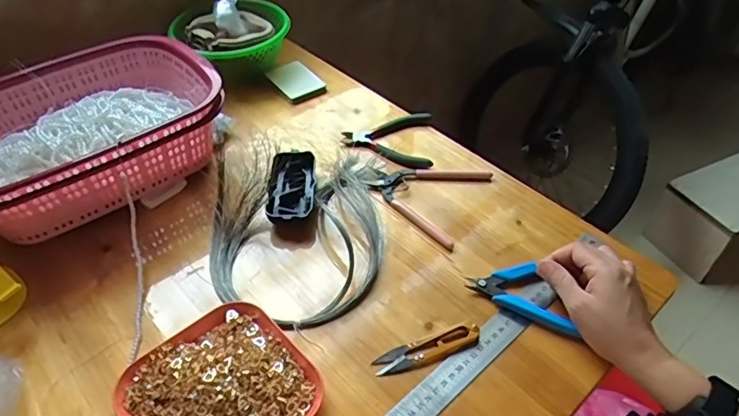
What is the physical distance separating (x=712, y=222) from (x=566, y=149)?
384 millimetres

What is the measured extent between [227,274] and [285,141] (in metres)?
0.229

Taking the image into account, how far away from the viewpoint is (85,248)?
1.869ft

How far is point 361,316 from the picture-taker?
1.678 ft

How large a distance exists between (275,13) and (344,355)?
0.555 metres

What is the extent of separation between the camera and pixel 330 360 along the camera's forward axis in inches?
18.86

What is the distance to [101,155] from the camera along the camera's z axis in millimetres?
539

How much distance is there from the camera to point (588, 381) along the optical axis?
0.462 meters

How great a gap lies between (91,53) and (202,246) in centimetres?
31.8

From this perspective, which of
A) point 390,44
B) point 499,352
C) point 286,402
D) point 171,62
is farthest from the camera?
point 390,44

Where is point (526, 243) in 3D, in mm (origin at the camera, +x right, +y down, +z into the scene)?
(172, 39, 578)

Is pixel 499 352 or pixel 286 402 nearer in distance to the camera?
pixel 286 402

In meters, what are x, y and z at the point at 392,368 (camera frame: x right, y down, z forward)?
(0.021, 0.144, 0.471)

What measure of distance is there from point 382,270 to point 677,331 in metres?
1.139

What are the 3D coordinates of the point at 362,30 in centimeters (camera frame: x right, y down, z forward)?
(-1.6, -43.0, 128.4)

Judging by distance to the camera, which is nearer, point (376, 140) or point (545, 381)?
point (545, 381)

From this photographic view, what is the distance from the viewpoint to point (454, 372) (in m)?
0.469

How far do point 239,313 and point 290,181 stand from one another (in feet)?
0.574

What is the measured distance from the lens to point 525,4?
1350 millimetres

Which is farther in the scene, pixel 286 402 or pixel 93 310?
pixel 93 310

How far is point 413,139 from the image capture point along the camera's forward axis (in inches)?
27.39

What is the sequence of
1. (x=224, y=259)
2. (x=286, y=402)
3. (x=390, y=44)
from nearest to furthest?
(x=286, y=402) < (x=224, y=259) < (x=390, y=44)

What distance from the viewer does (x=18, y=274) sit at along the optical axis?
0.540 metres
